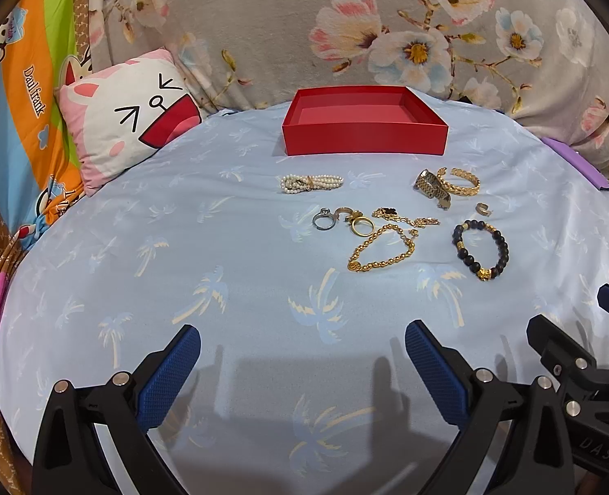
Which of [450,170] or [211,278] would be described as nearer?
[211,278]

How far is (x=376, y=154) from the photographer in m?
0.33

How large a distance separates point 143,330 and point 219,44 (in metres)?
0.67

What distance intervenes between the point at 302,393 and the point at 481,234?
20.3cm

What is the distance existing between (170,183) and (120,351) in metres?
0.27

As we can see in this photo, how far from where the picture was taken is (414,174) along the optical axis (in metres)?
0.28

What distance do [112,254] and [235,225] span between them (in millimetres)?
158

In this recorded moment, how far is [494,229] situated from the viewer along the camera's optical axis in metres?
0.19

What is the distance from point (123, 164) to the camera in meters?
0.43

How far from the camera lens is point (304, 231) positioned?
0.22m

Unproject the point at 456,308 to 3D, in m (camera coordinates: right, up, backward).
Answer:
(0.102, -0.041, -0.143)

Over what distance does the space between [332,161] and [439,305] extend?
23.9 cm

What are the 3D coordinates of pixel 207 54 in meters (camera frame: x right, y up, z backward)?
(-0.257, 0.518, -0.485)

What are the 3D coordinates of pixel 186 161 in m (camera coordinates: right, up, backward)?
(-0.211, 0.154, -0.398)

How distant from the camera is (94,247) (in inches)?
9.50

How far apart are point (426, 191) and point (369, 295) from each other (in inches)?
5.90

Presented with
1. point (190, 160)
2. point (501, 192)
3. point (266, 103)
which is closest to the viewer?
point (501, 192)

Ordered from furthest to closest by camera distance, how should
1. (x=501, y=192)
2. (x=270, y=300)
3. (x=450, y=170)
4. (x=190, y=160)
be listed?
1. (x=190, y=160)
2. (x=450, y=170)
3. (x=501, y=192)
4. (x=270, y=300)

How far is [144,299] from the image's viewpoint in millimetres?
177

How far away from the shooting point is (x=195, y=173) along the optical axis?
13.72 inches

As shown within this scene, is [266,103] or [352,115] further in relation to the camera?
[266,103]

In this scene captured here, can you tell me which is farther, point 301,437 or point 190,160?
point 190,160

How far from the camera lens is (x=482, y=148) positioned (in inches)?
13.36
